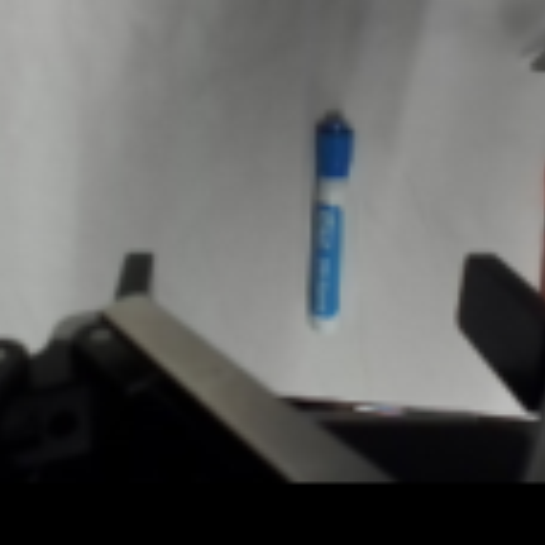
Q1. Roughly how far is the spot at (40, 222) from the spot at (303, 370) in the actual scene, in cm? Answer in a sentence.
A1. Going straight from the spot at (40, 222) to the spot at (303, 370) covers 18.9 cm.

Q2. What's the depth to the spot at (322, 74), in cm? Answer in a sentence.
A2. In this image, the depth of the spot at (322, 74) is roughly 29.8 cm.

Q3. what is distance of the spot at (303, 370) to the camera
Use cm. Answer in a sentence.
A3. The distance between the lens and the spot at (303, 370) is 38.8 cm.

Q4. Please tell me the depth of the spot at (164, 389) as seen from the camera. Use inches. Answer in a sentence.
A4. In this image, the depth of the spot at (164, 389) is roughly 3.7 in.

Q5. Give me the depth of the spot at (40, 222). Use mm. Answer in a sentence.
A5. In this image, the depth of the spot at (40, 222) is roughly 324 mm.

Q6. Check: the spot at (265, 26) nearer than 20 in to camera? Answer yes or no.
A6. Yes

